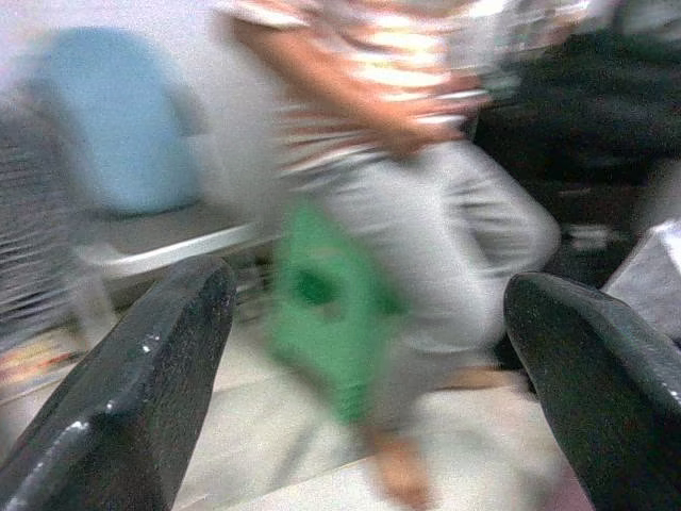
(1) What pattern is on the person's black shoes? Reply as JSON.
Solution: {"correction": "The person is not wearing black shoes; their feet are bare."}
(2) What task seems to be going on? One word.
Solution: Unclear
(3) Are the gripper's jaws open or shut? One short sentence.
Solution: The gripper's jaws are open.
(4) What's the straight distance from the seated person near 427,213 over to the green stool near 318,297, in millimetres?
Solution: 348
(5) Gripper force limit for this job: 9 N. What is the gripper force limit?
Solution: 9 N
